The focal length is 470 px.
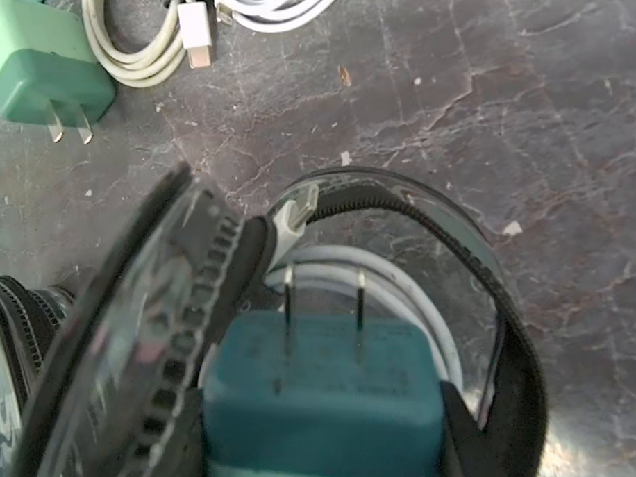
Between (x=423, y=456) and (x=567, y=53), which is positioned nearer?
(x=423, y=456)

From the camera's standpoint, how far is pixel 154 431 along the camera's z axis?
7.1 centimetres

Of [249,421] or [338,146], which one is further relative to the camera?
[338,146]

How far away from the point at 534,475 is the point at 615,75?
0.09 metres

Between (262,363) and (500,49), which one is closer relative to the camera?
(262,363)

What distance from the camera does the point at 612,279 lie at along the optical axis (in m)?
0.12

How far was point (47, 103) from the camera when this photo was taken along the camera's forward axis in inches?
6.99

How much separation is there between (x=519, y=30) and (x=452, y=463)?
10.0 cm

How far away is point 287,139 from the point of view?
16.0 centimetres

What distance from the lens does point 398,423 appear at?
80 millimetres

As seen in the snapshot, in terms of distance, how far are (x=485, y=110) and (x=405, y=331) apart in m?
0.07

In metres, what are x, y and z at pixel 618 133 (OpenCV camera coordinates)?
(0.074, -0.025, 0.114)

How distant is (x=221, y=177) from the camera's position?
17.7 centimetres

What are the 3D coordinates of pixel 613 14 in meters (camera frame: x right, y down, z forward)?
(0.073, -0.052, 0.110)

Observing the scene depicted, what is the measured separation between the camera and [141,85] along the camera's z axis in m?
0.19

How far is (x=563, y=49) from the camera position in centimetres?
11.7

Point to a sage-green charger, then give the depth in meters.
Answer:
(37, 69), 0.169 meters

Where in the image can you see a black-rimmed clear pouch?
(514, 378)

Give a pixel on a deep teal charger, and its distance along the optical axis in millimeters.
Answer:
(323, 408), 81 millimeters

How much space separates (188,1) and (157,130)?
0.174 ft
